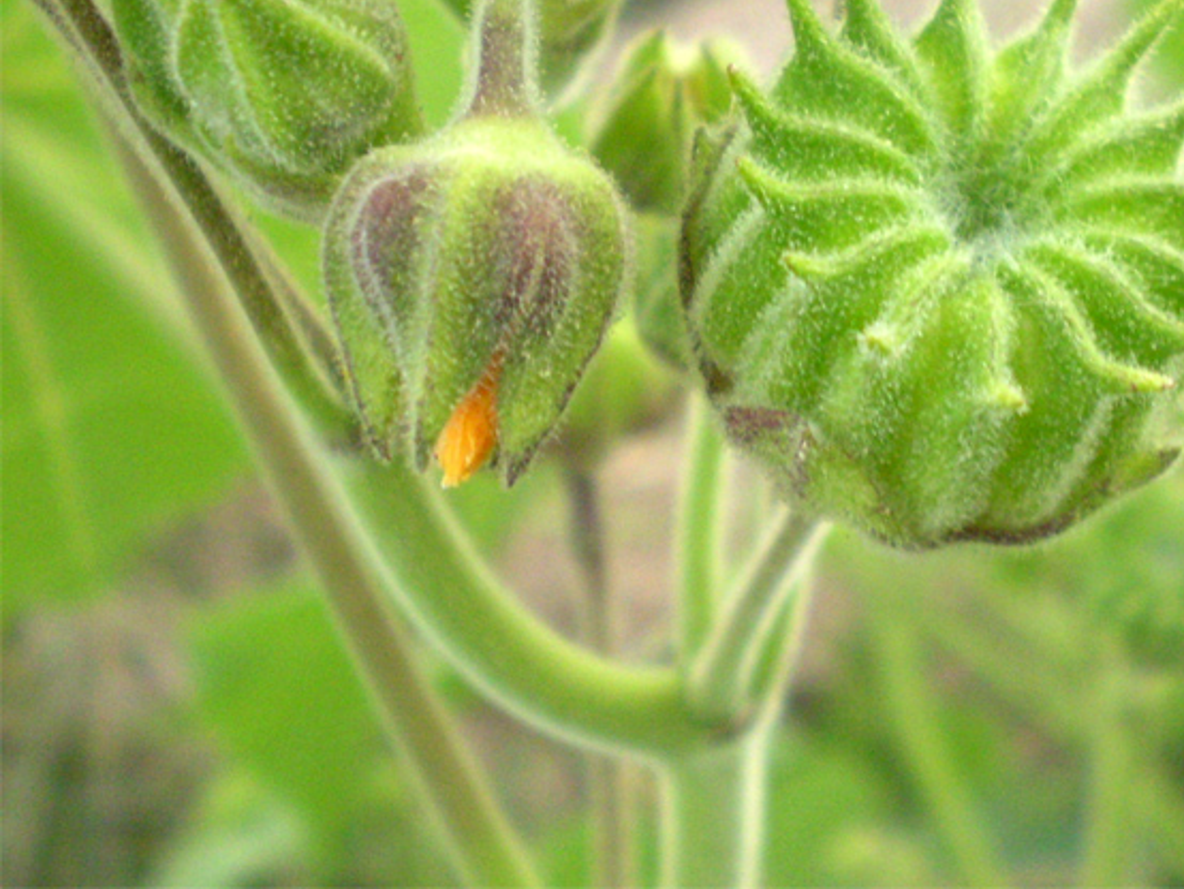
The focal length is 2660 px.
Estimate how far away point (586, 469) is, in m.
0.129
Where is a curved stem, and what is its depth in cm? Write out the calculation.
Pixel: (511, 629)
Edge pixels: (336, 479), (674, 753)
Size in pixels = √((674 - 336)² + (753 - 479)²) = 435 px
Actual size ≈ 1.7 cm
Depth = focal length · actual size / size in pixels = 2660 · 1.7 / 435 = 10.4 cm
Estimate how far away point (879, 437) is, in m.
0.090
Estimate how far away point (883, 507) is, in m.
0.090
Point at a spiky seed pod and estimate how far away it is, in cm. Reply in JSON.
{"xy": [962, 263], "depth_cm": 9.1}
